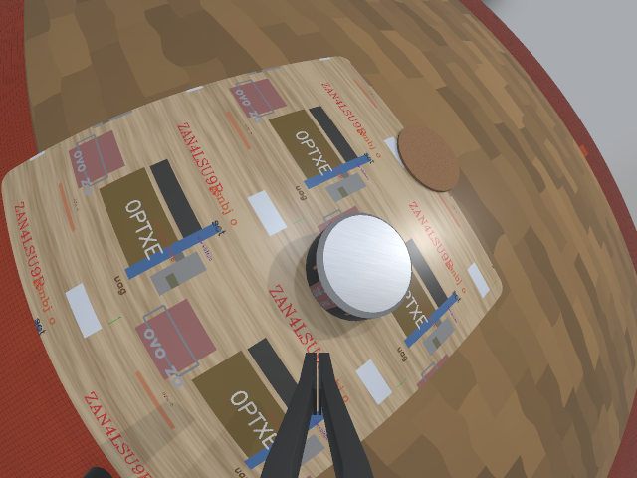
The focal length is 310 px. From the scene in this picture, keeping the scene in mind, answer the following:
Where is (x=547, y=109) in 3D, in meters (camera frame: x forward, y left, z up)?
(0.601, -0.580, 0.328)

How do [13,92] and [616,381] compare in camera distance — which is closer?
[616,381]

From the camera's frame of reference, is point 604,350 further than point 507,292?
Yes

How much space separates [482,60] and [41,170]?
0.752 metres

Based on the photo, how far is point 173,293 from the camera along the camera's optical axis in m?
0.214

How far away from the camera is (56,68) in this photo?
0.226 metres

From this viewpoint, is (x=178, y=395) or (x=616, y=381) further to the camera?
(x=616, y=381)

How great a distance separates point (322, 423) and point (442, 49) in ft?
1.971

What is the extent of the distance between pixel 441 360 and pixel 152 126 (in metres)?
0.349

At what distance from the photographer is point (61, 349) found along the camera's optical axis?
0.169 m

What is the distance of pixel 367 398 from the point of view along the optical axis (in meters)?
0.238

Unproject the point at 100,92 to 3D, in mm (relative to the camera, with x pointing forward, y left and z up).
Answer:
(238, 219, 147)

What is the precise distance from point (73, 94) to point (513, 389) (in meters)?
0.582

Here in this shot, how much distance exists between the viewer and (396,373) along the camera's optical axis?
253 millimetres

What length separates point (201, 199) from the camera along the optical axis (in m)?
0.244

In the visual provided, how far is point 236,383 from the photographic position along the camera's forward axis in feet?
0.686

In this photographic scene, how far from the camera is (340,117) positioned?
1.062 ft
